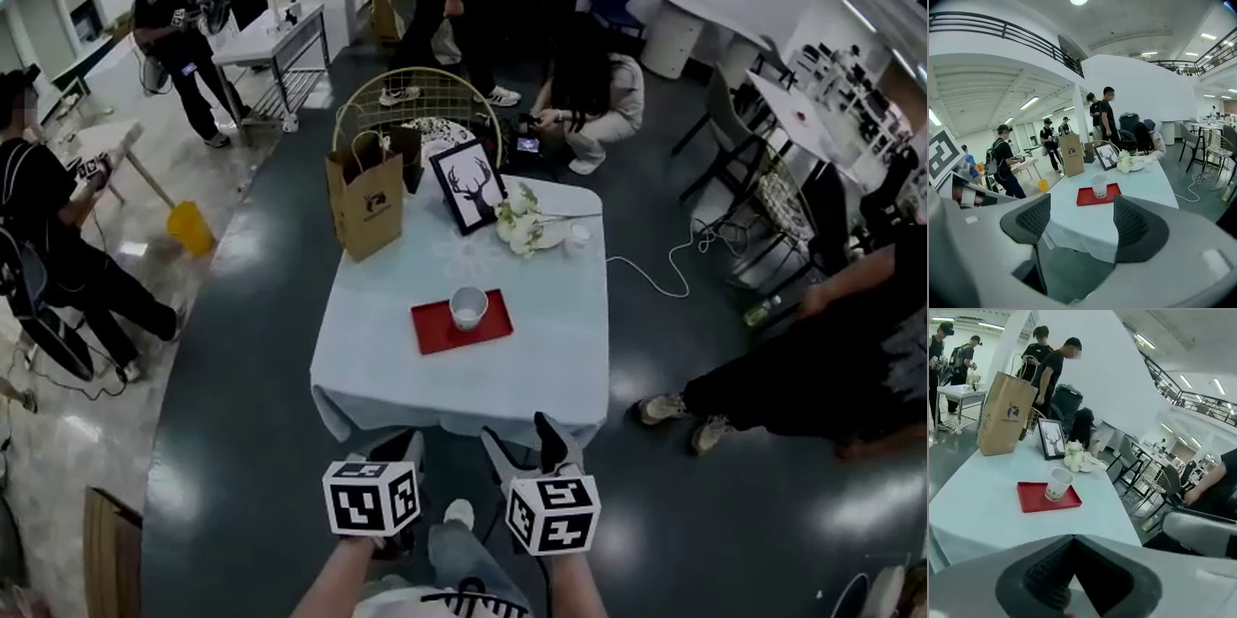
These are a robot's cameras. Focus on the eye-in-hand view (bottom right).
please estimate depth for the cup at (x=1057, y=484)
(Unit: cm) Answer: About 35.5 cm from the camera.
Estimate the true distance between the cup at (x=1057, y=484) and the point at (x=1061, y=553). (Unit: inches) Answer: I get 10.9 in.
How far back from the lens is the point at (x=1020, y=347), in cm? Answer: Estimated at 232.4 cm.
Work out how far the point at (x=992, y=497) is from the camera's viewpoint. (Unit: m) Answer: It's roughly 0.300 m from the lens.
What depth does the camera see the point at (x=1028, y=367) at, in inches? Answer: The point at (x=1028, y=367) sits about 68.6 in away.
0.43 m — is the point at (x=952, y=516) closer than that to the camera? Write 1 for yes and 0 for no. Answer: 1
